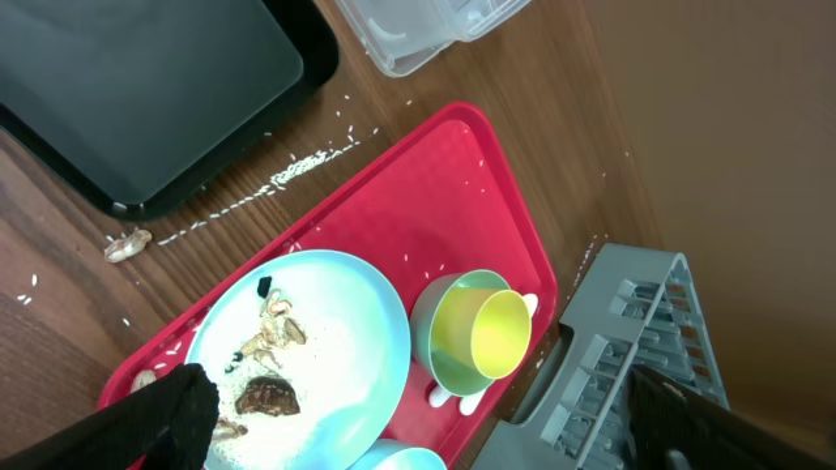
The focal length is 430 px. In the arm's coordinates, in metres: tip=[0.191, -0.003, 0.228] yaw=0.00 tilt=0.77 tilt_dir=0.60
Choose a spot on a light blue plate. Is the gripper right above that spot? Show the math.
Light blue plate: pixel (329, 282)
Where the gripper would land: (192, 269)
Offset right in the image ~ 0.097 m
Offset up in the image ~ -0.016 m
Image right, in the arm's axes = (cos(yaw), sin(yaw)) = (cos(0.00), sin(0.00)) = (1.000, 0.000)
Image up, in the arm's axes = (-sin(yaw), cos(yaw)) = (0.000, 1.000)
Move = offset right * image right + offset up * image up = 0.097 * (1.000, 0.000) + (-0.016) * (0.000, 1.000) = (0.097, -0.016) m
New position = tip + move = (0.191, -0.003) + (0.097, -0.016) = (0.288, -0.019) m
Length of the move = sqrt(0.097**2 + (-0.016)**2) = 0.098 m
Lined up (within 0.02 m)? 0.098 >= 0.02, so no
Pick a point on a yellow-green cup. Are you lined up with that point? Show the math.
Yellow-green cup: pixel (480, 311)
Where the gripper would land: (192, 269)
Offset right in the image ~ 0.188 m
Offset up in the image ~ -0.037 m
Image right, in the arm's axes = (cos(yaw), sin(yaw)) = (cos(0.00), sin(0.00)) = (1.000, 0.000)
Image up, in the arm's axes = (-sin(yaw), cos(yaw)) = (0.000, 1.000)
Move = offset right * image right + offset up * image up = 0.188 * (1.000, 0.000) + (-0.037) * (0.000, 1.000) = (0.188, -0.037) m
New position = tip + move = (0.191, -0.003) + (0.188, -0.037) = (0.379, -0.040) m
Length of the move = sqrt(0.188**2 + (-0.037)**2) = 0.192 m
Lined up (within 0.02 m)? 0.192 >= 0.02, so no
